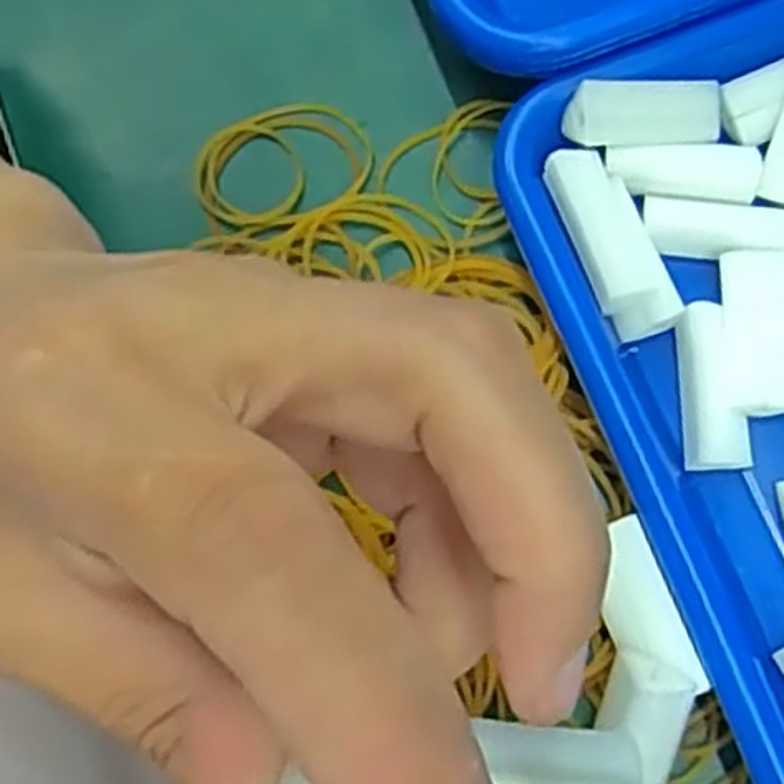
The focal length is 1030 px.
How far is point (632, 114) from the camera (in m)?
0.30
